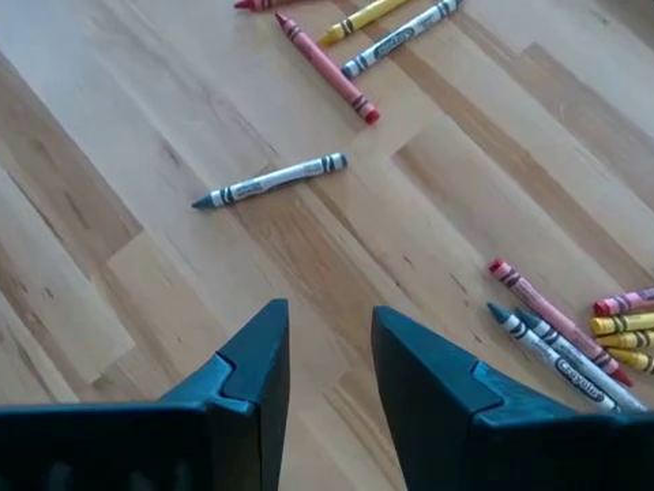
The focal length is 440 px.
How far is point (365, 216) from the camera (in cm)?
25.3
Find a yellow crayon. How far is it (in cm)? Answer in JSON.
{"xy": [638, 360], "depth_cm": 22.5}
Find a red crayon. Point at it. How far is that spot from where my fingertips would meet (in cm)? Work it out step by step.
Where the fingertips would meet: pixel (342, 321), depth ≈ 10.9 cm
Red crayon: pixel (502, 270), depth ≈ 23.7 cm
Forward = object depth − fingertip depth = 23.7 − 10.9 = 12.8 cm
Right of the fingertips ≈ 9.8 cm
Down from the fingertips ≈ -0.5 cm
Distance = √(forward² + right² + down²) = √(12.8² + 9.8² + (-0.5)²) = 16.1 cm
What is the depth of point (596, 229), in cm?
24.4
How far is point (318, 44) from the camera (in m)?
0.269
